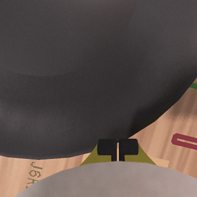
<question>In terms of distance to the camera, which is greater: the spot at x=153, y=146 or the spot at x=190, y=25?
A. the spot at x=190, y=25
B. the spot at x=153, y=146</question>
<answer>B</answer>
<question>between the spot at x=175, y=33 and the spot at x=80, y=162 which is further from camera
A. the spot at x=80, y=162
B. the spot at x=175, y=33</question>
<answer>A</answer>
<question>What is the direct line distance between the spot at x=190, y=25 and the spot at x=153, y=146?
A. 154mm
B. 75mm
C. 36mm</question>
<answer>B</answer>
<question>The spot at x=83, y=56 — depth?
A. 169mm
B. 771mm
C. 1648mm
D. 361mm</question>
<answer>A</answer>
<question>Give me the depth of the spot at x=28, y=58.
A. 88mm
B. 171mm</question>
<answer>B</answer>
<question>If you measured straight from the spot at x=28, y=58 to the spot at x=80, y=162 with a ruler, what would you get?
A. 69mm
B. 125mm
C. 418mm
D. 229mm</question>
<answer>A</answer>
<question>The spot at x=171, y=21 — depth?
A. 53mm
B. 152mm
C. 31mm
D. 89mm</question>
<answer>B</answer>
